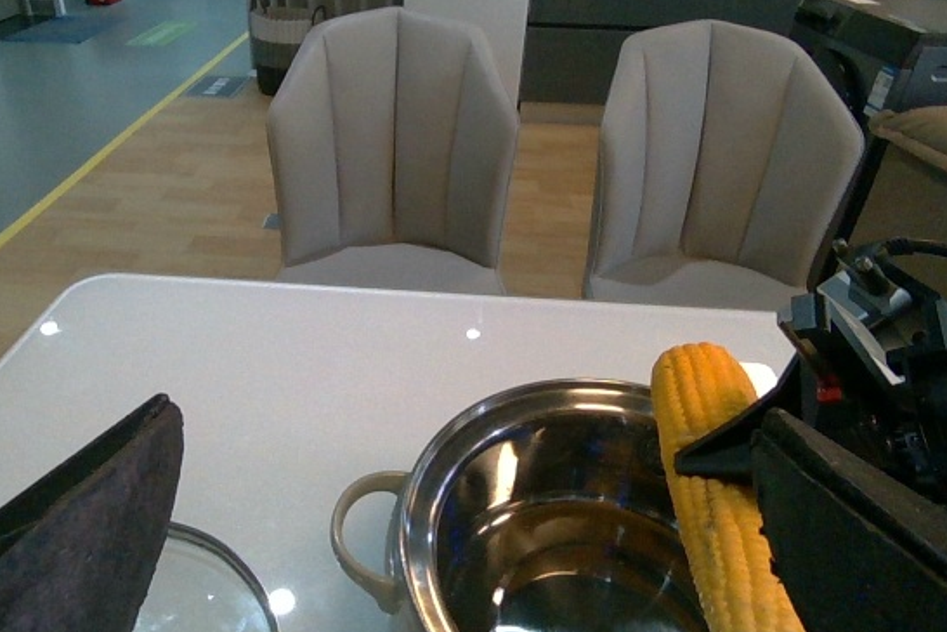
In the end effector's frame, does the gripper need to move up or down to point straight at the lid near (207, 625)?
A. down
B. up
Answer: A. down
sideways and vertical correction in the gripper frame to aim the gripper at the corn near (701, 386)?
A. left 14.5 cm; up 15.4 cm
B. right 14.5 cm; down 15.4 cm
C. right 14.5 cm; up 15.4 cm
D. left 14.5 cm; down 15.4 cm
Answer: B. right 14.5 cm; down 15.4 cm
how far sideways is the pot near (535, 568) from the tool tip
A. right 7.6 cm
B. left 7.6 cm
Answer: A. right 7.6 cm
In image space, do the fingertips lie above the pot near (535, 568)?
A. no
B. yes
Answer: B. yes
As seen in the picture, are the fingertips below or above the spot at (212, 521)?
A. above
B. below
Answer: A. above
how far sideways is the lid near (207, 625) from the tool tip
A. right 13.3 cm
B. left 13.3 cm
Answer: B. left 13.3 cm
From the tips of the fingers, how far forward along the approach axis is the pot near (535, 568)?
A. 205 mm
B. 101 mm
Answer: A. 205 mm
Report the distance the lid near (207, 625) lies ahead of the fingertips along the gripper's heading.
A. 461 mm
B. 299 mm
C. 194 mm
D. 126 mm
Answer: C. 194 mm
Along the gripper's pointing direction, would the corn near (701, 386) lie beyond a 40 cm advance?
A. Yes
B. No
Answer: B. No
